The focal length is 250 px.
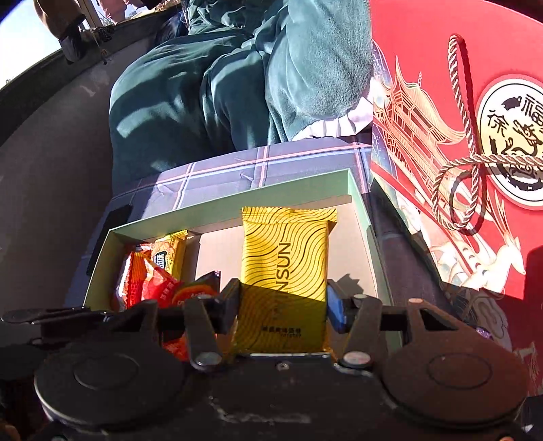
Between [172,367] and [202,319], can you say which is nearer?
[172,367]

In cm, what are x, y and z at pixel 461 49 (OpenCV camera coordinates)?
(10.8, -10.4, 9.5)

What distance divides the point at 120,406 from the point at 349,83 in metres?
0.360

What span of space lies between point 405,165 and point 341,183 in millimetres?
89

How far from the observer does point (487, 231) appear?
0.137 m

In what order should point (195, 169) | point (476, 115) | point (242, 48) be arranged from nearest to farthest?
point (476, 115) → point (195, 169) → point (242, 48)

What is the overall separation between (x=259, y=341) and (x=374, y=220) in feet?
0.734

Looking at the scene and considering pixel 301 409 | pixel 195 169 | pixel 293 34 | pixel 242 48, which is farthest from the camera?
pixel 242 48

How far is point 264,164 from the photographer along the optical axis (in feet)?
1.362

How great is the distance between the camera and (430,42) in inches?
4.53

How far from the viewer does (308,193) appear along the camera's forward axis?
0.305 m

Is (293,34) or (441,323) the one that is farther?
(293,34)

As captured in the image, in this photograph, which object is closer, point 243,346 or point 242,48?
point 243,346

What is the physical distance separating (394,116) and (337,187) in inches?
4.63

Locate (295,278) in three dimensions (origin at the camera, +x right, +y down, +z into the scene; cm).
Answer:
(0.7, 3.1, 13.7)

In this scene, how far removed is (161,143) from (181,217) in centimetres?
28.6

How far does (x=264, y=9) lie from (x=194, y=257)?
0.874 meters

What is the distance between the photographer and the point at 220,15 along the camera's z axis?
778 millimetres

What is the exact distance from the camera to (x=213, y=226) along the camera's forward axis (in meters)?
0.346

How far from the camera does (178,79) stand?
50.8cm

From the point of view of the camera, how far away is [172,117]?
0.511m

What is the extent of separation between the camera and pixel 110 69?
0.975 m

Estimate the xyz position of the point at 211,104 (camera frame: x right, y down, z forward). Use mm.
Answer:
(-163, -271, 521)
